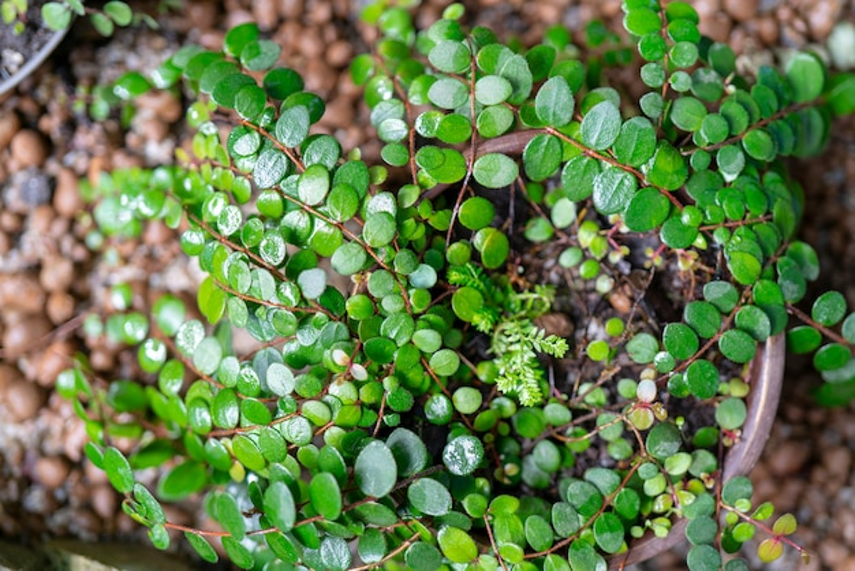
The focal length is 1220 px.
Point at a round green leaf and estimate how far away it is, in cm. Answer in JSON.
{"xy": [376, 470], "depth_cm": 39.9}
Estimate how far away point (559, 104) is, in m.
0.422
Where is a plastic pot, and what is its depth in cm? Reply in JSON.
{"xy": [738, 452], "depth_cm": 45.4}
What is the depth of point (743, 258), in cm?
43.4
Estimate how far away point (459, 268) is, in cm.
44.2
